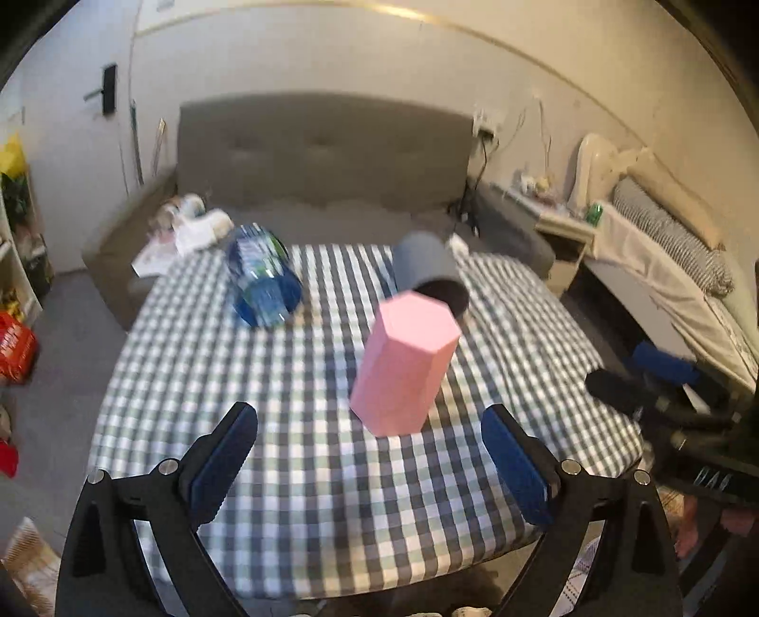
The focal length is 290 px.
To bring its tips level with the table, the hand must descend 0.094 metres.
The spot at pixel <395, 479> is 0.000 metres above the table.
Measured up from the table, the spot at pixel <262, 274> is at 0.064 metres.
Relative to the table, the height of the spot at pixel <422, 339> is 0.094 metres.
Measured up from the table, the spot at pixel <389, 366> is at 0.073 metres.
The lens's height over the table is 0.209 metres.
